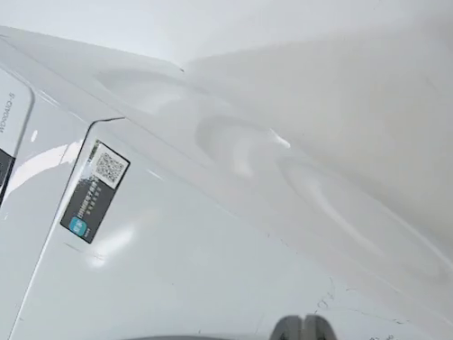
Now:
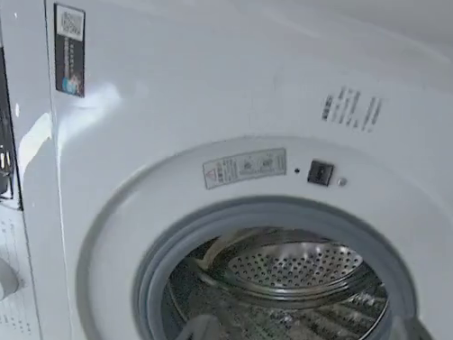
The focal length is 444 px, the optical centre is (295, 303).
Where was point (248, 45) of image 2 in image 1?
[302, 264]
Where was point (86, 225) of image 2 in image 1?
out of view
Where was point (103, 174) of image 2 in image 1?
[75, 324]
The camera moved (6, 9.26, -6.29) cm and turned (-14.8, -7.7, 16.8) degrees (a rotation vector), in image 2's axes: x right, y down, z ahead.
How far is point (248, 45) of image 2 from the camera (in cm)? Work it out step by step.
Match in image 1: (302, 264)
Lens distortion: small
With the camera's turn undone = (302, 264) rotated by (14.8, 7.7, -16.8) degrees = (334, 134)
Disparity in y = 134 - 45 = 89 px
Pixels from centre = 134 - 303 = -169 px
Depth = (focal length * move down - pixels from centre * move ahead) / disparity = (444 * 9.26 - (-169) * (-6.29)) / 89 = (4111.44 - 1063.01) / 89 = 3048.43 / 89 = 34.3 cm
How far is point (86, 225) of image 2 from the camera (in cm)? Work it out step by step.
Match in image 1: out of view, so can't triangulate
Estimated depth ~ 47.1 cm
